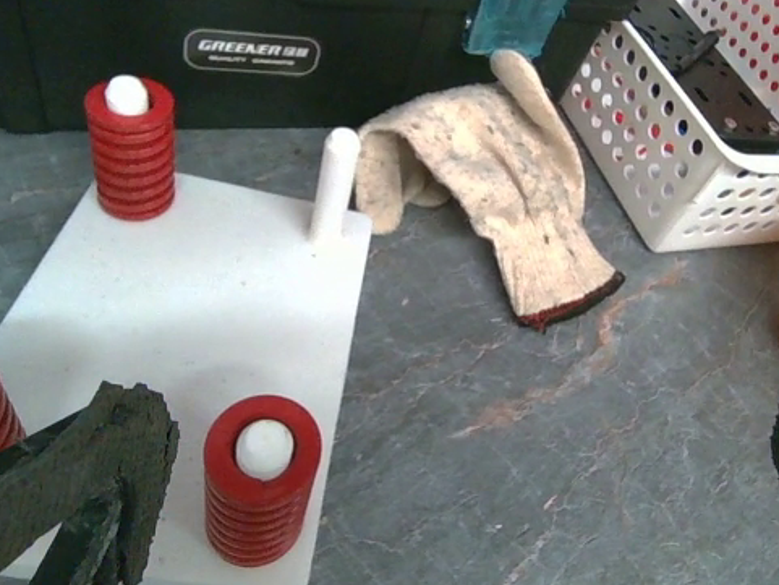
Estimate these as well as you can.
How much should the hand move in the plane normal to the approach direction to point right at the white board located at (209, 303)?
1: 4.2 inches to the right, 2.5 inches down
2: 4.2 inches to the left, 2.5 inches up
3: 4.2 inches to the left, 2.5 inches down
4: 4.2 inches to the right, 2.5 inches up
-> 3: 4.2 inches to the left, 2.5 inches down
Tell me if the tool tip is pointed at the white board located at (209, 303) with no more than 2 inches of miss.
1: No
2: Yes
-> 1: No
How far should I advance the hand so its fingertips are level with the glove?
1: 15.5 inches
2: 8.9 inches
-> 2: 8.9 inches
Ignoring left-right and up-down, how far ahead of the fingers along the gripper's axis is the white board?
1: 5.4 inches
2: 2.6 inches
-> 1: 5.4 inches
